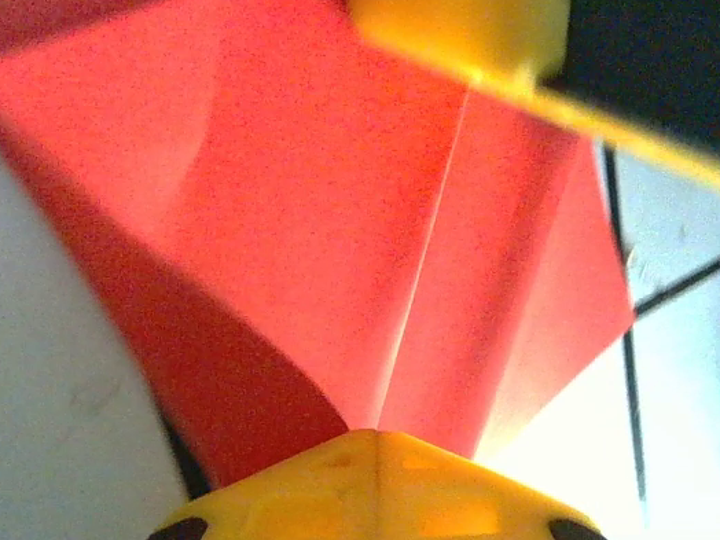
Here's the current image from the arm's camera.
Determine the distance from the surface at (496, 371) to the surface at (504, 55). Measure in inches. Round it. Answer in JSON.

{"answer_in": 3}

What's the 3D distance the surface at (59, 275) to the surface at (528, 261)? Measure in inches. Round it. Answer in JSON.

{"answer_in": 3}

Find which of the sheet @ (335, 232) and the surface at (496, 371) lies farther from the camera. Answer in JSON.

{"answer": "surface at (496, 371)"}

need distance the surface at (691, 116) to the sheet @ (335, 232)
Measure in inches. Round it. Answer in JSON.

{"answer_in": 2}

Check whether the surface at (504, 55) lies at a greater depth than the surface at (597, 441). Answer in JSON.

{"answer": false}

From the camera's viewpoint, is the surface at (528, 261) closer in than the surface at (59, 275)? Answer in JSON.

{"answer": false}

